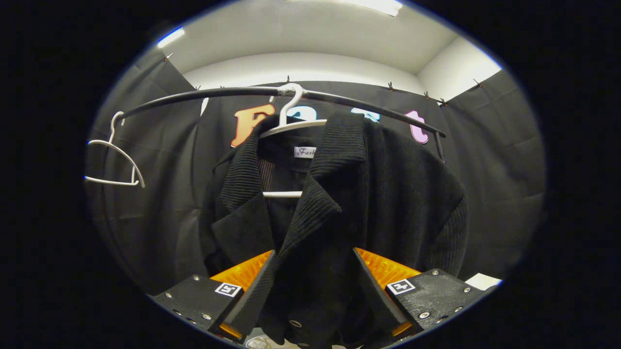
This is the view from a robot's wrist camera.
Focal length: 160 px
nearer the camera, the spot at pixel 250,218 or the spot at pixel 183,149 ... The spot at pixel 250,218.
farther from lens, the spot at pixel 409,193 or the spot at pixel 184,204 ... The spot at pixel 184,204.
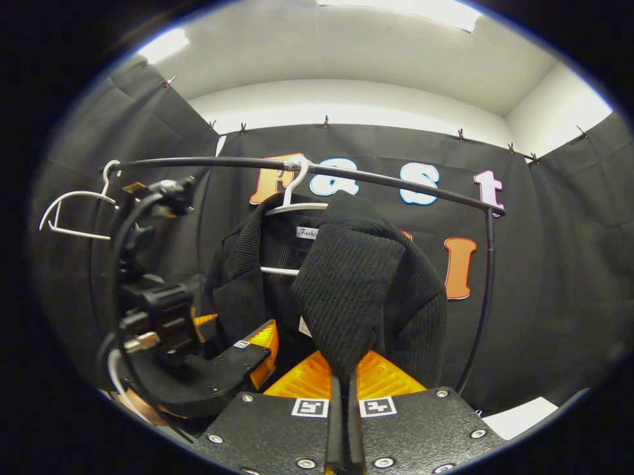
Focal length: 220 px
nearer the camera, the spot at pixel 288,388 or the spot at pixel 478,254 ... The spot at pixel 288,388.
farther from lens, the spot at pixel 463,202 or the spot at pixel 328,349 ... The spot at pixel 463,202.
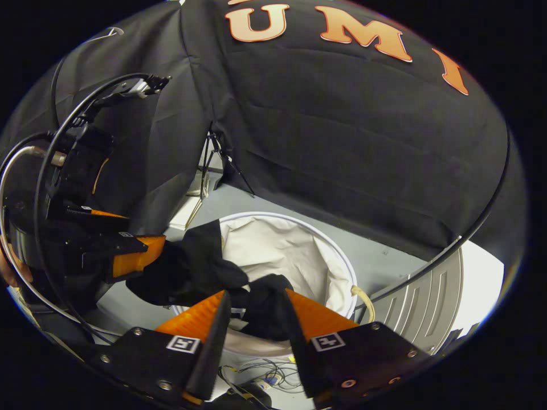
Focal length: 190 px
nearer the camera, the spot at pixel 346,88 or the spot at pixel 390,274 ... The spot at pixel 346,88.
